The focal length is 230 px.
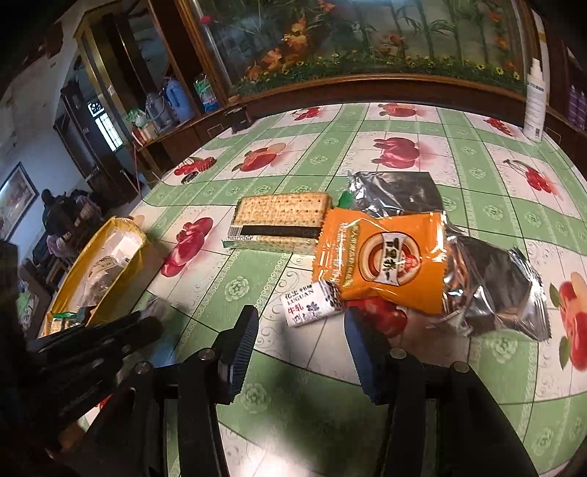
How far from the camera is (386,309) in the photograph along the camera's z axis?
132mm

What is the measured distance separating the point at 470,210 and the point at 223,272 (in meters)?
0.23

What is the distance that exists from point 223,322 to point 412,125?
37.8 cm

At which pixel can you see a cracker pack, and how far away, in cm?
(283, 215), 17.8 cm

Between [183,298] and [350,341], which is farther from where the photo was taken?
[183,298]

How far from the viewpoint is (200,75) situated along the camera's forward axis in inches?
39.86

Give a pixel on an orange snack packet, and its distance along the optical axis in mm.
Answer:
(385, 257), 131 mm

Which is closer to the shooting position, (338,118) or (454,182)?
(454,182)

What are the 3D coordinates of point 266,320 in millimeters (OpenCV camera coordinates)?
(-23, 47, 151)

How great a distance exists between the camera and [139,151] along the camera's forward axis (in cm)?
156.5

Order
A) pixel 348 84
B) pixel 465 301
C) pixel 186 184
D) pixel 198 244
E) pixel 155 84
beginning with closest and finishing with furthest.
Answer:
pixel 465 301 → pixel 198 244 → pixel 186 184 → pixel 348 84 → pixel 155 84

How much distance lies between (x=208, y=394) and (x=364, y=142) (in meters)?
0.32

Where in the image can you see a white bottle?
(534, 103)

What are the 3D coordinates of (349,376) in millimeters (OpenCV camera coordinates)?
(29, 70, 113)

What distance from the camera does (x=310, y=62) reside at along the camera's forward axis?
859mm

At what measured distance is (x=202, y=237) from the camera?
235mm

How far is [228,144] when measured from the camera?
1.428 feet

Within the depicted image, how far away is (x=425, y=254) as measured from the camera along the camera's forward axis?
122 mm

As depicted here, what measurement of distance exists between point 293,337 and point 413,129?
1.104 feet

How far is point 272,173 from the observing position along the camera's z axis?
284 millimetres
